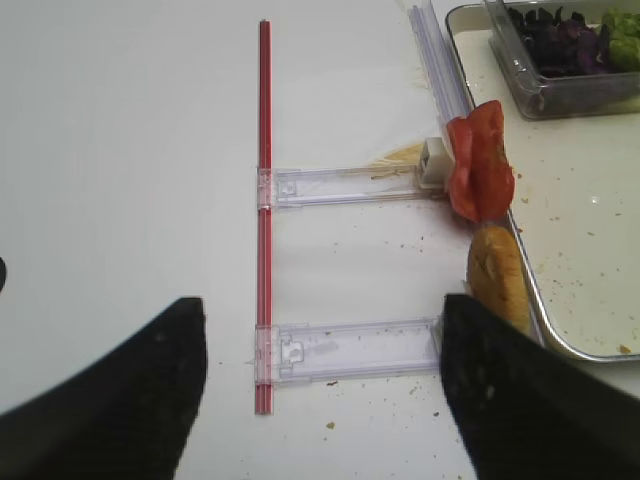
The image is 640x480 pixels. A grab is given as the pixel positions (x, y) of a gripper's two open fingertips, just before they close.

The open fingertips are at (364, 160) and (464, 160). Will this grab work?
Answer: No

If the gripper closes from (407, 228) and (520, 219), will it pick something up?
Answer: No

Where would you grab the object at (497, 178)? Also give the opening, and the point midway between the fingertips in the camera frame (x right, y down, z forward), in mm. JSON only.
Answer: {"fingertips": [[401, 161], [517, 172]], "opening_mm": 87, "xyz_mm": [105, -38, 374]}

